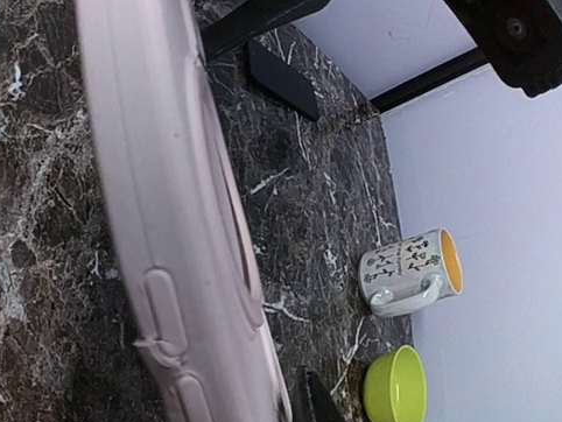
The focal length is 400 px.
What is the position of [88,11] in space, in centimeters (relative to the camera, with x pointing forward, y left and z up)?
(4.2, 2.4, 2.5)

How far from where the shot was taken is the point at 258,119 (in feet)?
1.452

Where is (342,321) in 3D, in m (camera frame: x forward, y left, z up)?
(0.452, -0.072, -0.129)

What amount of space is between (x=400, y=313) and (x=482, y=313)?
0.811ft

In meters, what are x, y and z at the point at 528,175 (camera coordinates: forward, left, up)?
(0.602, -0.431, 0.055)

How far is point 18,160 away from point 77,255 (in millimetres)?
72

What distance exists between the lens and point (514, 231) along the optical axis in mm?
589

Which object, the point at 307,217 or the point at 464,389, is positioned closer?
the point at 307,217

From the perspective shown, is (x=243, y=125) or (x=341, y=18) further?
(x=341, y=18)

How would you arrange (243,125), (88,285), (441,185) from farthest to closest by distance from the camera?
(441,185)
(243,125)
(88,285)

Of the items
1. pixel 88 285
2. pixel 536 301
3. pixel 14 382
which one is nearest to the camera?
pixel 14 382

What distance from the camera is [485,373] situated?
0.537 meters

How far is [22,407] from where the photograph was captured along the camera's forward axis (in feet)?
0.561

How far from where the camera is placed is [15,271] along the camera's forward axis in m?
0.194

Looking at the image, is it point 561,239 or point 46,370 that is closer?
point 46,370

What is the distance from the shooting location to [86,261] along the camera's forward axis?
0.235 m

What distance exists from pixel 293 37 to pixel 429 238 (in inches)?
14.67

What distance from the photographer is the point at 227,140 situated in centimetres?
38.8

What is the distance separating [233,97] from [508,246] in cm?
49.7

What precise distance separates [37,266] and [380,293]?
386 mm

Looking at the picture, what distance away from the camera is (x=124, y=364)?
23.2cm

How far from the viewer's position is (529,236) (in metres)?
0.568

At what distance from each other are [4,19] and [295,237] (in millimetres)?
345
